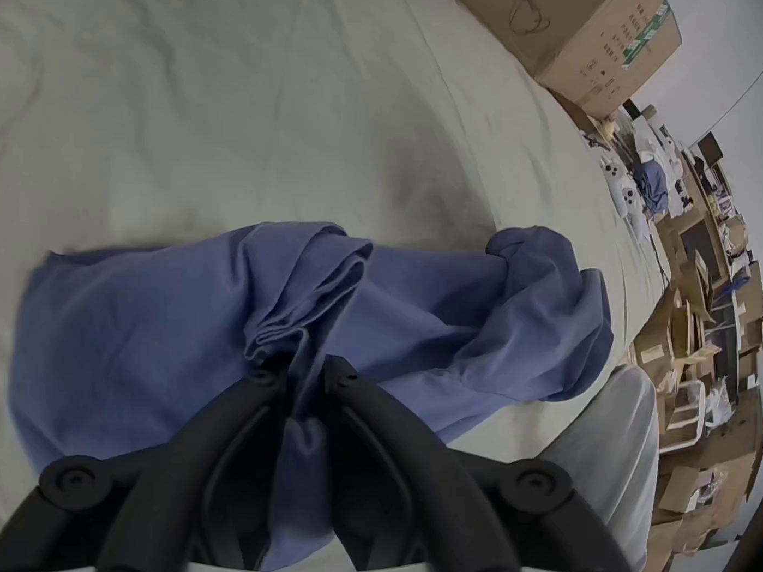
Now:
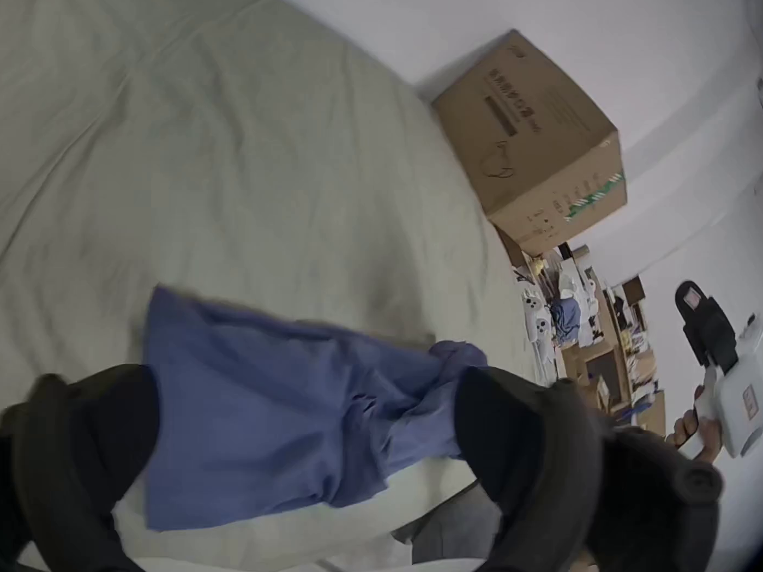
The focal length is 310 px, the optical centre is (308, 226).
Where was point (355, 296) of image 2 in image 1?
[365, 190]
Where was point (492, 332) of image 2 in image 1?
[572, 209]
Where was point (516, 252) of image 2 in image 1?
[580, 116]
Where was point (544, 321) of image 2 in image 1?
[631, 191]
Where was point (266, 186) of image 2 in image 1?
[209, 93]
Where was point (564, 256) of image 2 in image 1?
[632, 116]
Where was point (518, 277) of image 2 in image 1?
[590, 143]
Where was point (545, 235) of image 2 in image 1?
[606, 91]
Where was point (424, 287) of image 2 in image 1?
[468, 164]
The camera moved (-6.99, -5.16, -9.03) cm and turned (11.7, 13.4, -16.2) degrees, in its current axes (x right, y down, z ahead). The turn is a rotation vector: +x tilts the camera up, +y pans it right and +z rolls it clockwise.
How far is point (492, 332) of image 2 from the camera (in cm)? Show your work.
Same point in image 1: (572, 209)
Lens distortion: too large to triangulate
Depth ≈ 51.8 cm
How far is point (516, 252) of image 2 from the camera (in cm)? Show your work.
Same point in image 1: (580, 116)
Lens distortion: too large to triangulate
Depth ≈ 93.0 cm
